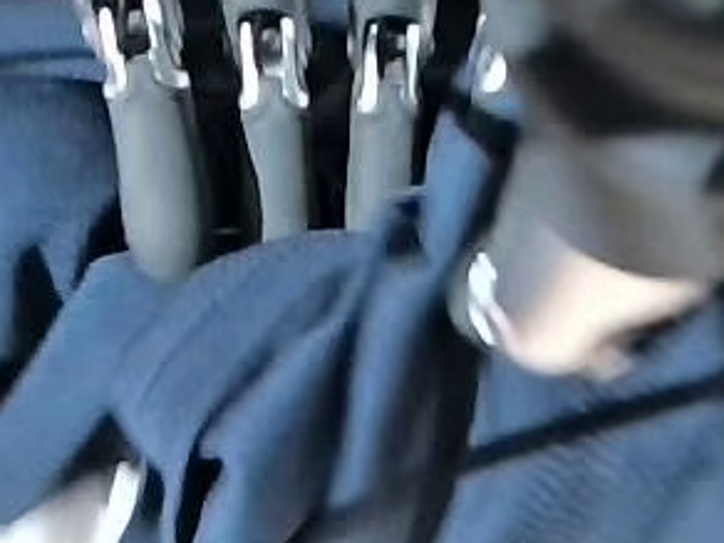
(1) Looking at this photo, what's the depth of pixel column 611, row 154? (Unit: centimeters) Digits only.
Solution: 7.9
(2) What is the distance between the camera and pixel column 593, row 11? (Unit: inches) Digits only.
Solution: 2.6
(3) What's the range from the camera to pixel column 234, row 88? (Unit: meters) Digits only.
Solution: 0.137
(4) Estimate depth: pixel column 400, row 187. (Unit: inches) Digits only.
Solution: 5.4
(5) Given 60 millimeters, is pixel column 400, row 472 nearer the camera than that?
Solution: no
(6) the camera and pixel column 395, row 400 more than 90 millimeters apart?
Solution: yes
